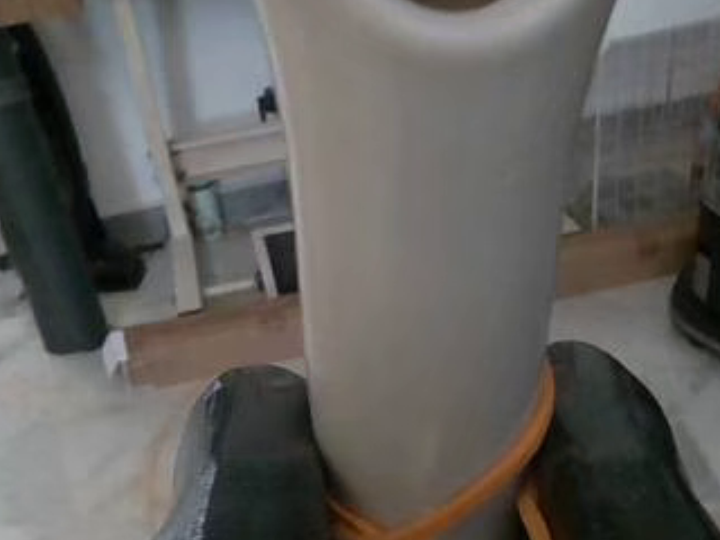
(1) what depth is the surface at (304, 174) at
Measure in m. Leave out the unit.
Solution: 0.07
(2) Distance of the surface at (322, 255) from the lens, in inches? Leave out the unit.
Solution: 3
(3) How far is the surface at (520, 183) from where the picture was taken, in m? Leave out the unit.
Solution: 0.07
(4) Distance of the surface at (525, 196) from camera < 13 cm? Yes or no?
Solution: yes
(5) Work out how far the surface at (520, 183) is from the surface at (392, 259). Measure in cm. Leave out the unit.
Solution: 1
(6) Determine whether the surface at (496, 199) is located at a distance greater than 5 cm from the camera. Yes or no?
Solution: yes
